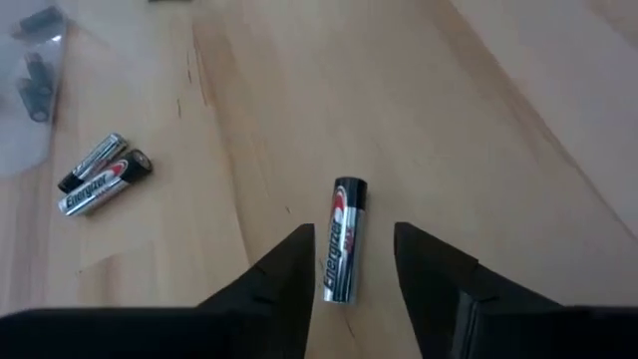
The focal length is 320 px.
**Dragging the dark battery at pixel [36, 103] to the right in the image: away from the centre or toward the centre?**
Toward the centre

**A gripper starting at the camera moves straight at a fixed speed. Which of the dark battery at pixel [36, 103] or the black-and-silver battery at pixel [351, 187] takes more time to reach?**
The dark battery

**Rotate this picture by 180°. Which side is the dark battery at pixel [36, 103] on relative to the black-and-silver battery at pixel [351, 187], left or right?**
Right

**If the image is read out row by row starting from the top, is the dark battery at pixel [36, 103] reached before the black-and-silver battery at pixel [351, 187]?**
Yes

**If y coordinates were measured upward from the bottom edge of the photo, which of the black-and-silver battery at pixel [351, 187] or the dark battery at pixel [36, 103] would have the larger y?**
The dark battery

